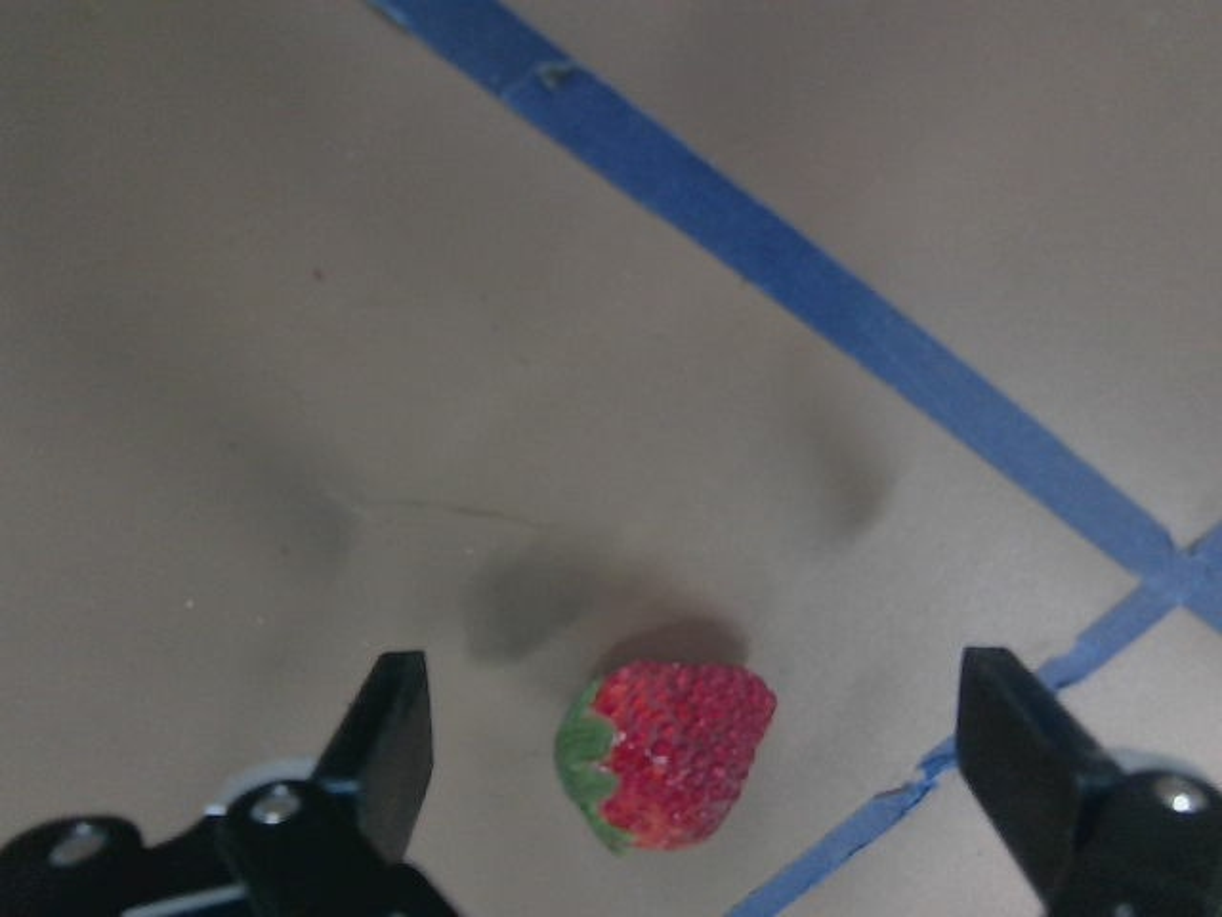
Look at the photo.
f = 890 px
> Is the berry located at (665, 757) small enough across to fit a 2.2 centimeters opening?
No
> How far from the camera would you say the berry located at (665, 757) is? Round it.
Close to 14 centimeters.
